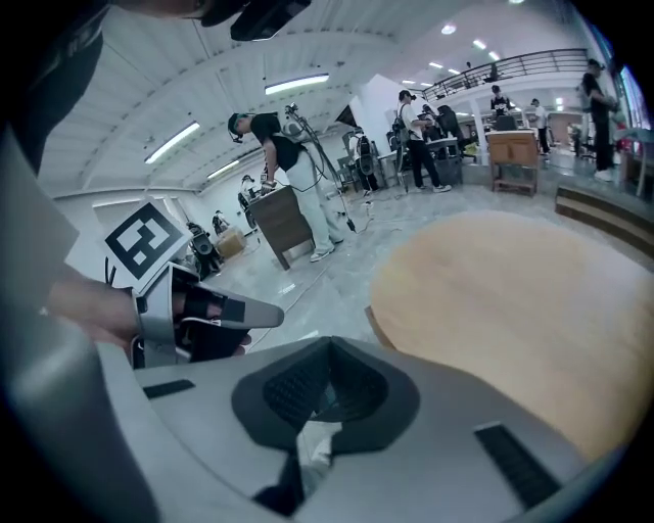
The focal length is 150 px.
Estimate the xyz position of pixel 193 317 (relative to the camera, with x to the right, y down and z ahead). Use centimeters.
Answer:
(-12.0, 4.8, 10.4)

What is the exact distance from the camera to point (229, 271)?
2477 millimetres

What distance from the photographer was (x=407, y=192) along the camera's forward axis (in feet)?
8.041

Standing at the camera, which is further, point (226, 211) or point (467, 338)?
point (226, 211)

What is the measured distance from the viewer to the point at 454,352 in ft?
0.447

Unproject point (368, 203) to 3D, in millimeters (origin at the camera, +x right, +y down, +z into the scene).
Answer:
(677, -1051, 2650)

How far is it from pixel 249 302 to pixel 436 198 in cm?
238.0

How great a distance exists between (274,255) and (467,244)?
2.196 metres

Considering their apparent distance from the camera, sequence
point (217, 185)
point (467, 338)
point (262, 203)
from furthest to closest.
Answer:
point (217, 185) → point (262, 203) → point (467, 338)

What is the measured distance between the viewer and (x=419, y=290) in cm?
23.5

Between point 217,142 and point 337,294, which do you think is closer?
point 337,294

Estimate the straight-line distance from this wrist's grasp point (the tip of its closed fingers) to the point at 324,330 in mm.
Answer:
748

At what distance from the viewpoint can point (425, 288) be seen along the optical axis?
233mm

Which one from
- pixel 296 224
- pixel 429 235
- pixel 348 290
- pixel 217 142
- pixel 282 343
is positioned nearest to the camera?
pixel 429 235

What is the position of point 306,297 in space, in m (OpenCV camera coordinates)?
(-0.178, 0.257, 1.080)

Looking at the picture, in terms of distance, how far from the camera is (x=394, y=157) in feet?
9.484

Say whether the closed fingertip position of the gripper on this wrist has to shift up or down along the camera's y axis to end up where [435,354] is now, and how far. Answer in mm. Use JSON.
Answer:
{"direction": "down", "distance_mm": 57}

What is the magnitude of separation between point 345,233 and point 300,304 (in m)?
1.086

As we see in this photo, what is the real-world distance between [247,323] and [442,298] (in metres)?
0.261

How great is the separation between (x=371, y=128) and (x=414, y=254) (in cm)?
439.8

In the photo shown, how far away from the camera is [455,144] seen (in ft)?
5.523

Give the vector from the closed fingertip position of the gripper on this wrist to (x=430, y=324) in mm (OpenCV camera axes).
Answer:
(143, 32, 75)

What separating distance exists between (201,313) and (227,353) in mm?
50

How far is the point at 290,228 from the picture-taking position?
4.668 ft

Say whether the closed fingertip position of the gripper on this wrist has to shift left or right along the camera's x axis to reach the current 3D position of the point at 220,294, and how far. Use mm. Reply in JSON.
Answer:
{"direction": "left", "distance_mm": 93}

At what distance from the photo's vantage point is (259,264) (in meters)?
2.123
